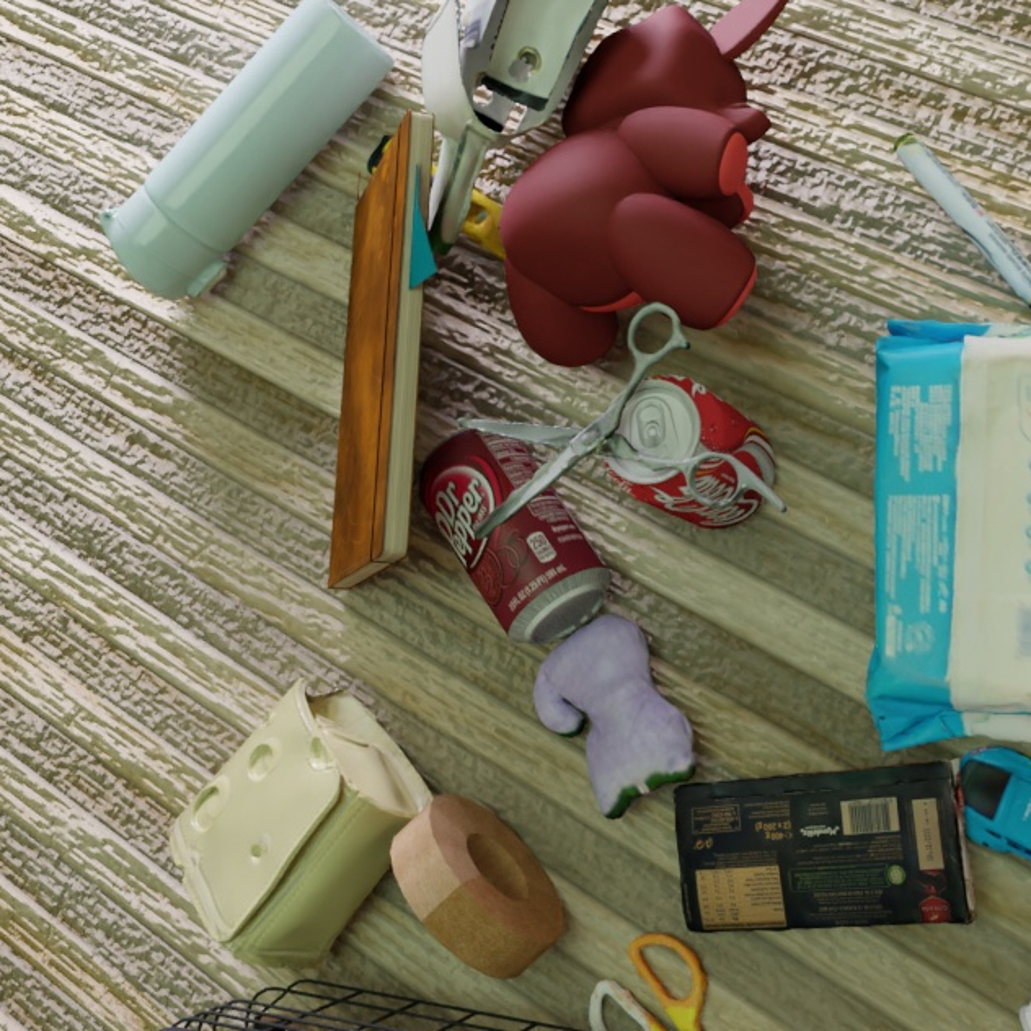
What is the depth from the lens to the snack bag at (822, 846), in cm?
72.3
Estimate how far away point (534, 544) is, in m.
0.771
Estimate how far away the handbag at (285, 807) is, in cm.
80.5
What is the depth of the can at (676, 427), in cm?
75.3
